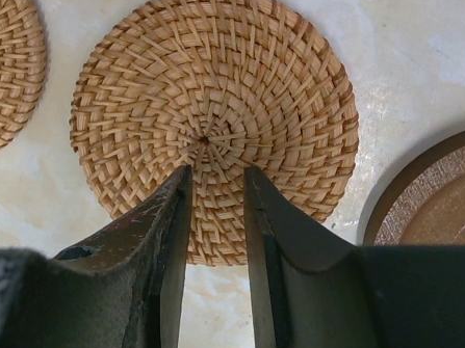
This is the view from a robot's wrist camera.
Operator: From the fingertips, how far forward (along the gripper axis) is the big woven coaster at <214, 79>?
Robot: approximately 0.023 m
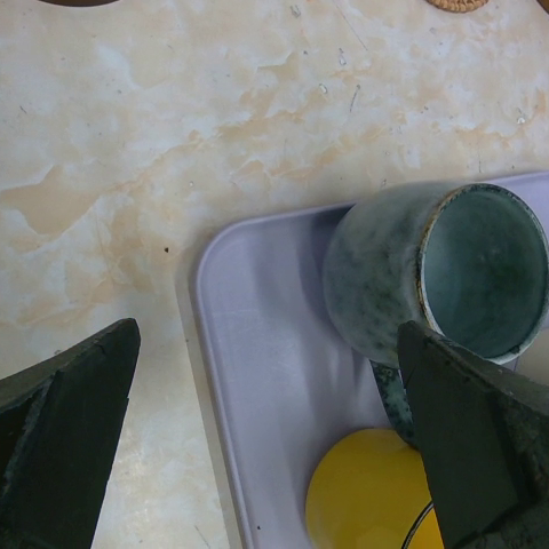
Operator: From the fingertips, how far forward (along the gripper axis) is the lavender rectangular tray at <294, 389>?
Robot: approximately 0.031 m
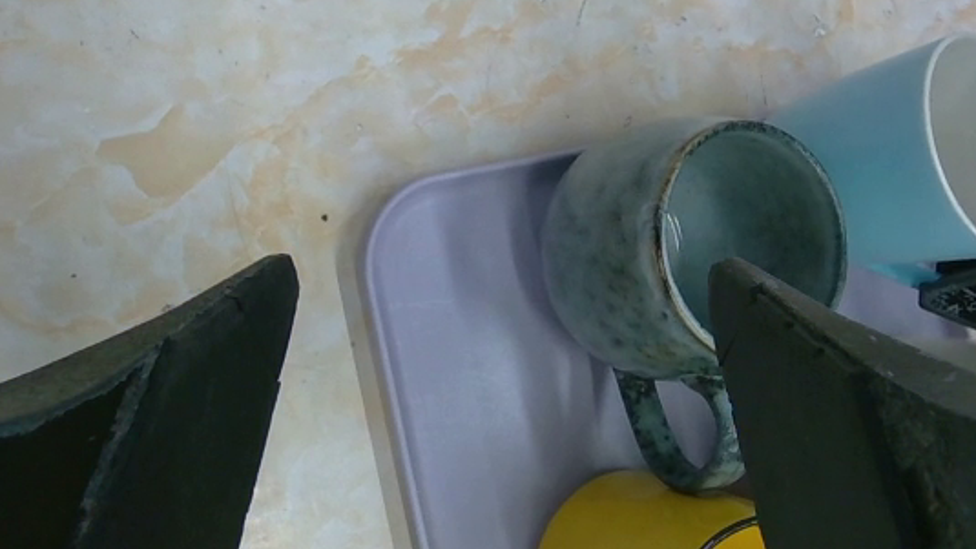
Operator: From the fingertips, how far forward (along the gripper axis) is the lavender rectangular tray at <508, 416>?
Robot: approximately 0.028 m
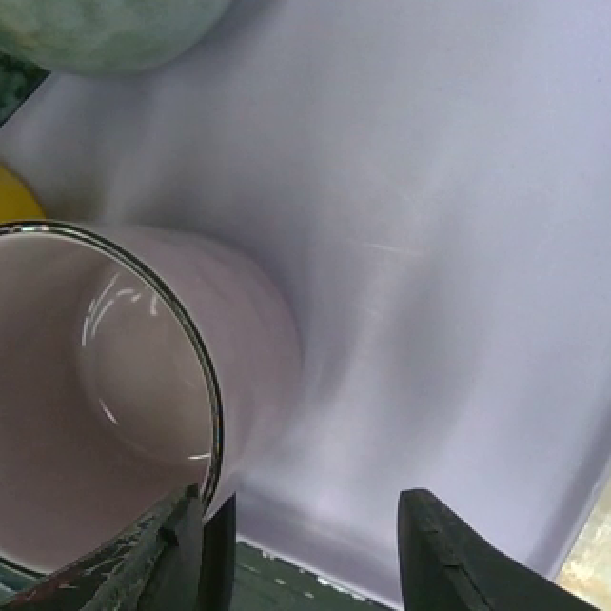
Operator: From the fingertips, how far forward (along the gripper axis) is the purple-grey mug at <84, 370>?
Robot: approximately 0.092 m
